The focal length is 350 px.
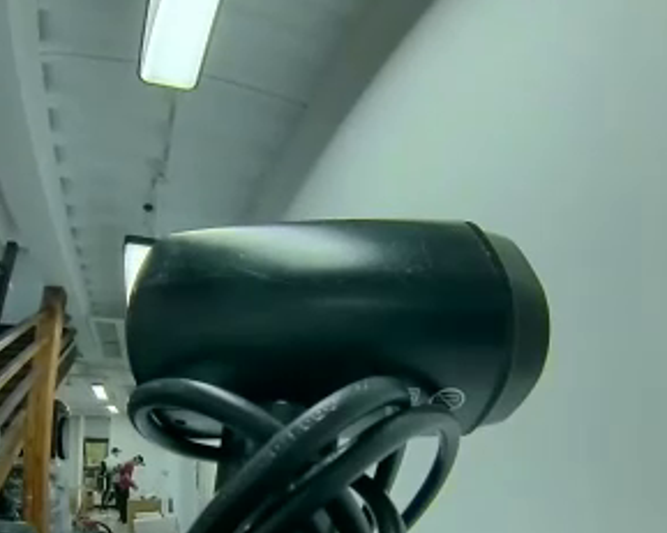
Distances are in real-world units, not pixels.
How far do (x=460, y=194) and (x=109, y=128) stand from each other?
5.545 feet

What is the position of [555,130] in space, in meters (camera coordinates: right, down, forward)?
(0.358, -0.240, 0.561)

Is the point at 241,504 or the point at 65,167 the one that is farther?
the point at 65,167

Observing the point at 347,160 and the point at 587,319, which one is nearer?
the point at 587,319

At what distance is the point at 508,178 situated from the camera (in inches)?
24.66

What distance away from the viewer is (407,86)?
0.98 m

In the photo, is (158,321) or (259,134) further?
(259,134)

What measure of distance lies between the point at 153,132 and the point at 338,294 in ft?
6.40

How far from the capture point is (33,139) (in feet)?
4.23

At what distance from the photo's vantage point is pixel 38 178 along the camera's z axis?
4.760 feet

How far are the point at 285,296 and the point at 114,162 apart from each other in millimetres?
2134

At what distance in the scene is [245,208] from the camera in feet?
7.51

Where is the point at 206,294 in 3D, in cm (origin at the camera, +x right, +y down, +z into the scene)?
(-3.6, 0.7, 9.7)

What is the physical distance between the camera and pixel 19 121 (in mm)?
1171

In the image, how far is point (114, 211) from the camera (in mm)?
2092

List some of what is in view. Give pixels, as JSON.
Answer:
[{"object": "hair dryer", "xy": [331, 340]}]

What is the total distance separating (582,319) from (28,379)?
2.65 metres

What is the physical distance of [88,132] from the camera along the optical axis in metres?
1.58
